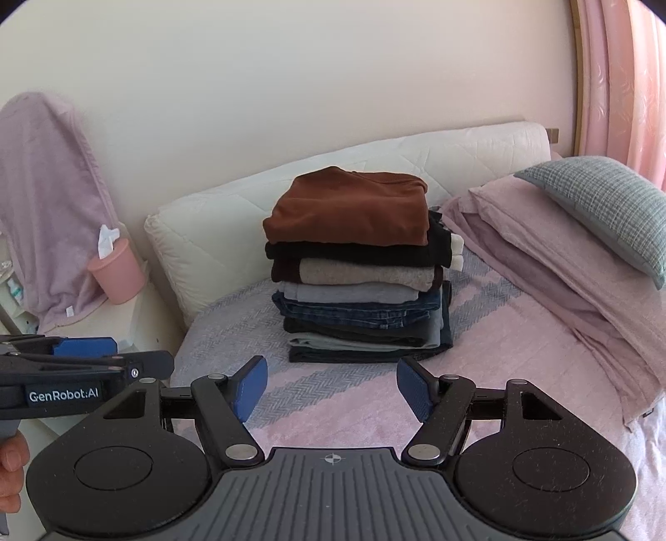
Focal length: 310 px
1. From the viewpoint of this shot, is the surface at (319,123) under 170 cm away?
yes
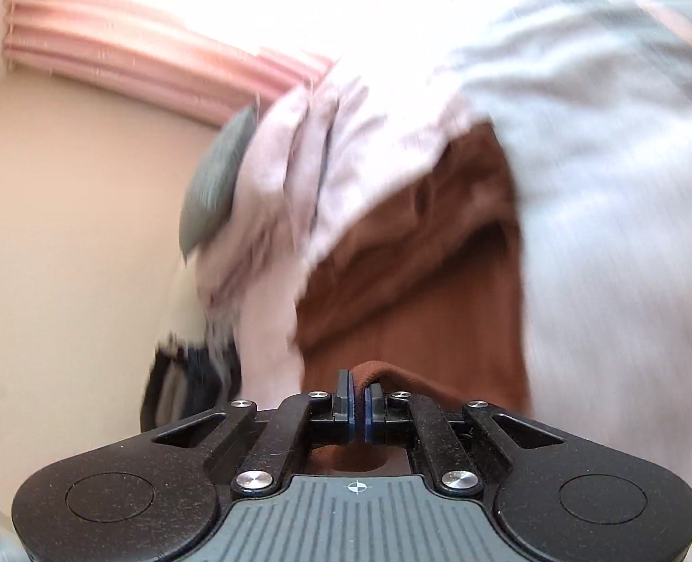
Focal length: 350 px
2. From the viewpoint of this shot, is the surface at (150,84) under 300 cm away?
yes
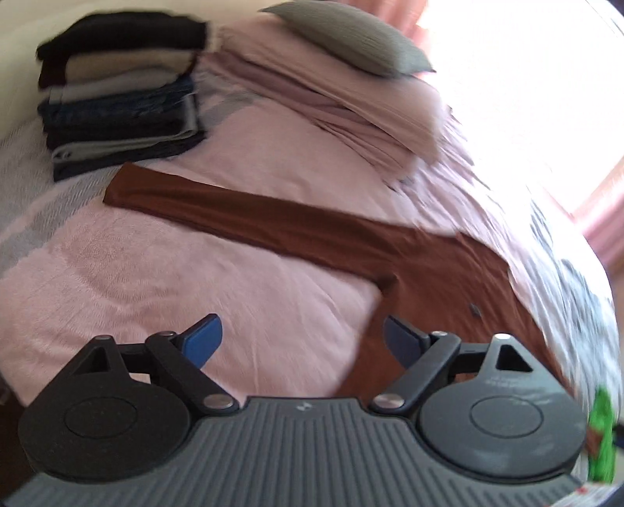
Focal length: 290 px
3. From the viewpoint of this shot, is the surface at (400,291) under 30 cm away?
no
